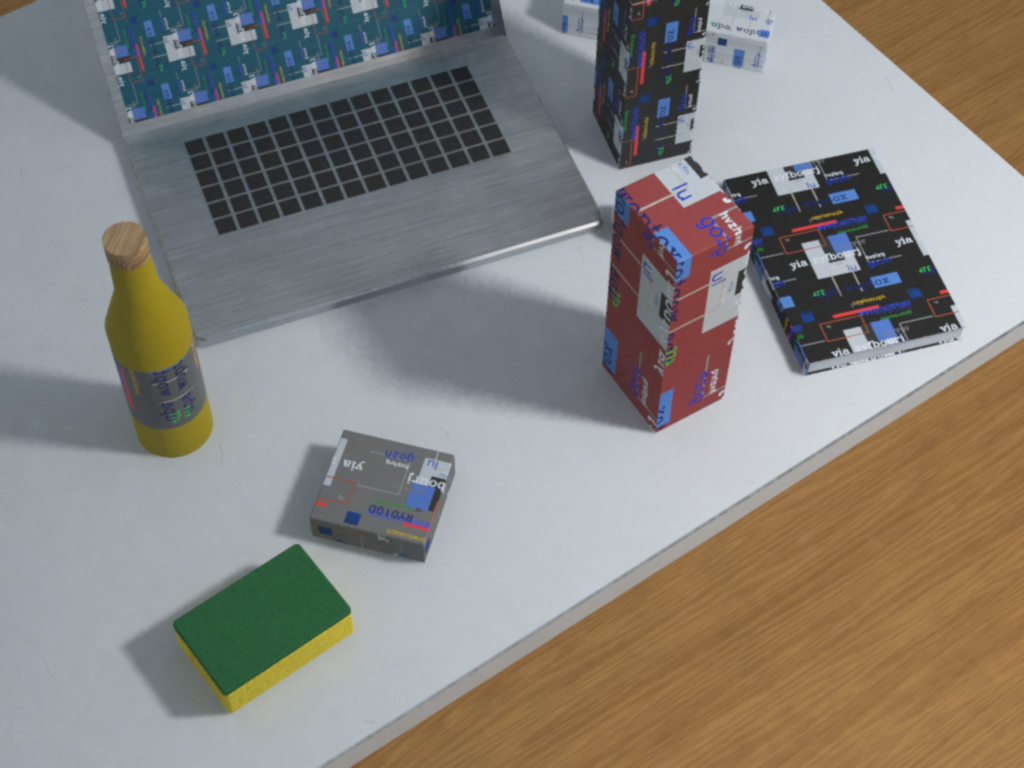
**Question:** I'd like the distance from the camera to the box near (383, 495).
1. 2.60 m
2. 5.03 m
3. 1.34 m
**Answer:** 3.

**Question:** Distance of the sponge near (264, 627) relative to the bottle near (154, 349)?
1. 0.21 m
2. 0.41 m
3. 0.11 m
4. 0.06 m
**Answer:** 1.

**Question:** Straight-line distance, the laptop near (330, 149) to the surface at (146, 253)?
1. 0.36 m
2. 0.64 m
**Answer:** 1.

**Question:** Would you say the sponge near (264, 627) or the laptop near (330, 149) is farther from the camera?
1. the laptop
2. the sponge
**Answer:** 1.

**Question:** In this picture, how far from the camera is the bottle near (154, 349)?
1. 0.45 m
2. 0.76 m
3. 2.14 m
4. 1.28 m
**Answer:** 4.

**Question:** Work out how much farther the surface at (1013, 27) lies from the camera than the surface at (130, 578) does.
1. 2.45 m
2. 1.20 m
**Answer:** 2.

